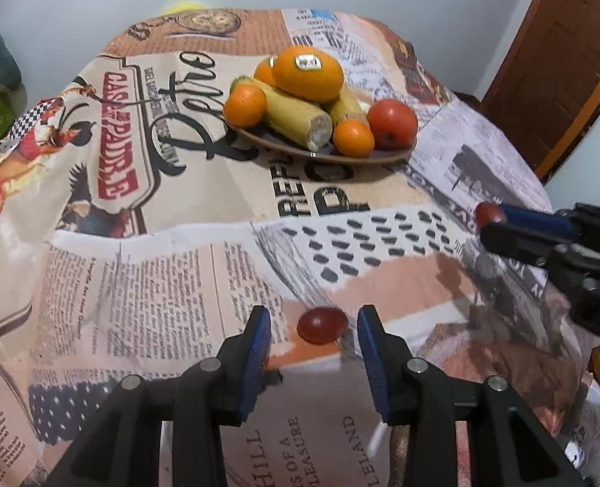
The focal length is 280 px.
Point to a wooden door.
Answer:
(574,66)

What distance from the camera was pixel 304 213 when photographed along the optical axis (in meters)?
0.20

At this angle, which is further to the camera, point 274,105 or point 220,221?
point 274,105

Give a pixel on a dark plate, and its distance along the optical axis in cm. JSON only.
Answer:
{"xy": [359, 158], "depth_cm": 19.7}

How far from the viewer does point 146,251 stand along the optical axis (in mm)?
165

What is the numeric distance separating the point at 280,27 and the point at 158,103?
12.46 inches

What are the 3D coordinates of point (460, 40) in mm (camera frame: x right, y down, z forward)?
(1050, -1365, 1222)

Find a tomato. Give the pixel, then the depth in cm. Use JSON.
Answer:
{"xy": [392, 123], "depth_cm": 21.2}

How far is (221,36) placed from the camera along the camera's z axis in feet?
1.19

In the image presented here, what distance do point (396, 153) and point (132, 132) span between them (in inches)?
10.40

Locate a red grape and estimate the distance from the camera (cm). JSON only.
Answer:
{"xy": [489, 213], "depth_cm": 12.8}

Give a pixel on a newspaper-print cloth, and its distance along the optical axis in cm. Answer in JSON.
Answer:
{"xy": [180, 268], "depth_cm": 16.1}

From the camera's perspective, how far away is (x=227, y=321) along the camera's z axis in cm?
14.8

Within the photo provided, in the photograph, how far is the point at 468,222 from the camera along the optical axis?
22.1cm

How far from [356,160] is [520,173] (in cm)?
29.8

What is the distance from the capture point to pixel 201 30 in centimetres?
35.0

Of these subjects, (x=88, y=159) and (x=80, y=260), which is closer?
(x=80, y=260)

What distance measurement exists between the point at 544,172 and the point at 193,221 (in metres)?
1.42

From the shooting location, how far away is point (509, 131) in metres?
1.49

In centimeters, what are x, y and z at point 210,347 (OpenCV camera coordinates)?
(-5.0, 5.7, 13.8)

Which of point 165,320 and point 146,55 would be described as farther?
point 146,55

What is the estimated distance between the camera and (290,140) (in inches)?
8.71
